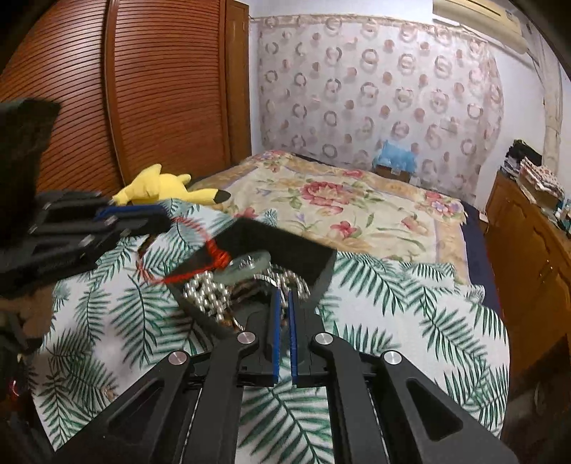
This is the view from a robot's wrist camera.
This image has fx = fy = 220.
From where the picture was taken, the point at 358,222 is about 86.1 centimeters away.
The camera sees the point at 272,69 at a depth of 167.0 centimeters.
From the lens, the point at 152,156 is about 85.6 centimeters away.
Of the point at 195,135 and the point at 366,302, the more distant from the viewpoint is the point at 195,135.
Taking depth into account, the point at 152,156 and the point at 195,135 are 29.1 centimeters apart.
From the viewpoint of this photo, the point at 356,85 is 145.9 centimeters away.
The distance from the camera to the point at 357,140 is 175.9 centimeters.
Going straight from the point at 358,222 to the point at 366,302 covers 67.8 centimeters.
